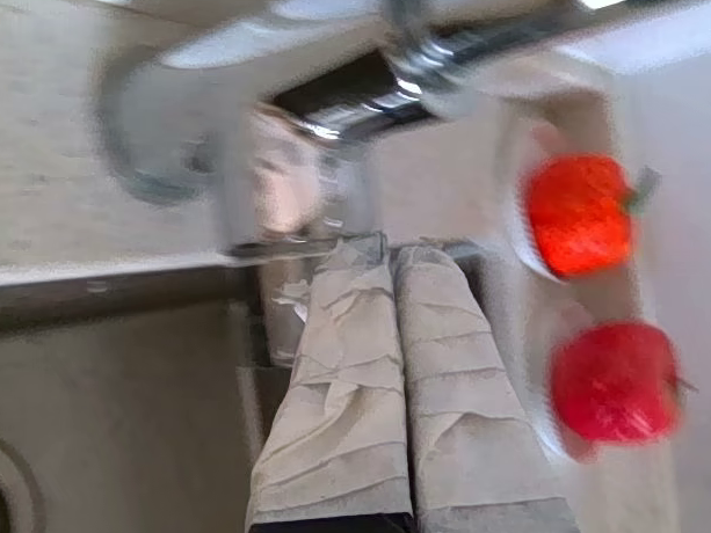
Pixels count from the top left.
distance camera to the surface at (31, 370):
16.9 in.
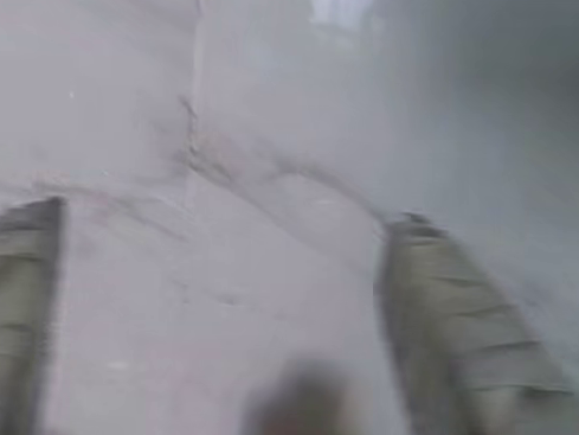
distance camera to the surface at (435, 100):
9.2 in.
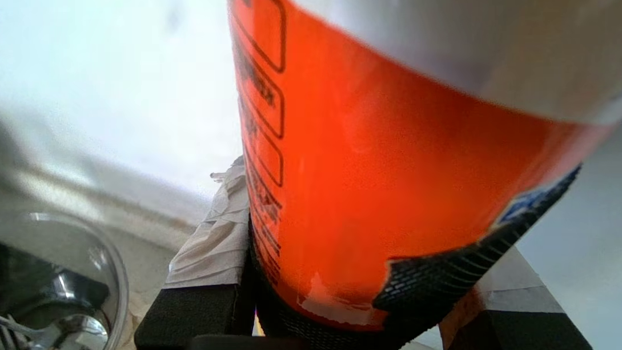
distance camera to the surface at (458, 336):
3.6 in.
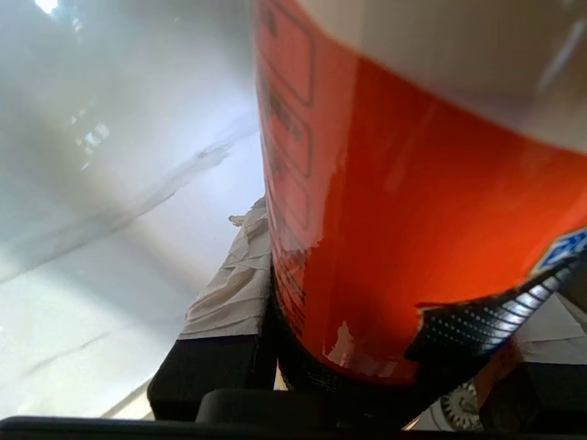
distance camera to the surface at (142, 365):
19.6 in.
